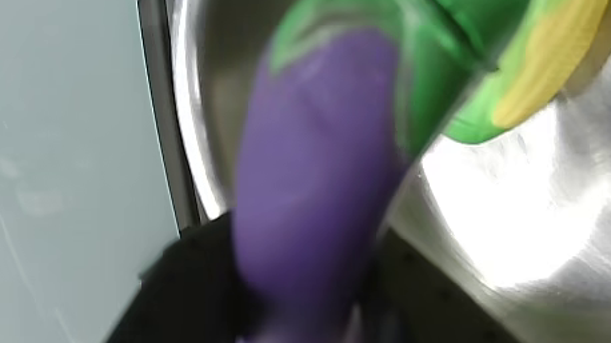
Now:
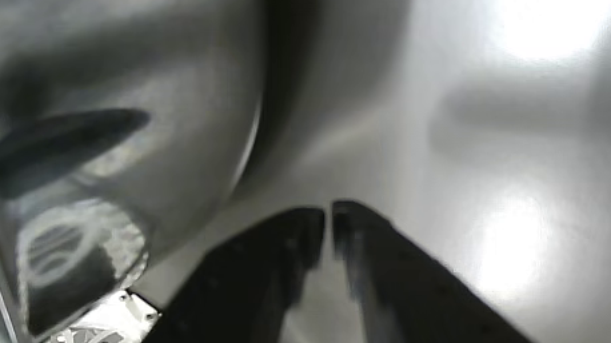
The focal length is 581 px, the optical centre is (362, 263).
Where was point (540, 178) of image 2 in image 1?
out of view
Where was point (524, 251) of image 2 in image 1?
out of view
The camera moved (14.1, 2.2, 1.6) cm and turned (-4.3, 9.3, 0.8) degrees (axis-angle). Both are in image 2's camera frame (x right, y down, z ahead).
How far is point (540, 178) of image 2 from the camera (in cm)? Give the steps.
In image 1: out of view, so can't triangulate
Depth by eye ≈ 13.1 cm
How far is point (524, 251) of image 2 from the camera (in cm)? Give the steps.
In image 1: out of view, so can't triangulate
Depth by eye ≈ 14.4 cm
